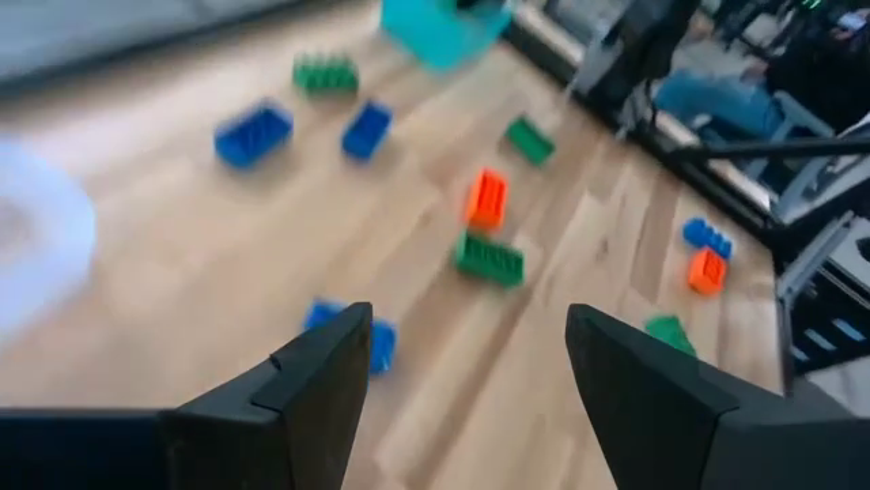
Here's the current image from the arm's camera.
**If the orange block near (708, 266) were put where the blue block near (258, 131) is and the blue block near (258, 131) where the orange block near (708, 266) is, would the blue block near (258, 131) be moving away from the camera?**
yes

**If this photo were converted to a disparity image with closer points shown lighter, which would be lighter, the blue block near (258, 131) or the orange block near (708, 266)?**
the blue block

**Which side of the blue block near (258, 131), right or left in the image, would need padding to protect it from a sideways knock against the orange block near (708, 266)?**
right

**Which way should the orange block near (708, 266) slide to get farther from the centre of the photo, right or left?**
right

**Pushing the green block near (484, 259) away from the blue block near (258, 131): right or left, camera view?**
right

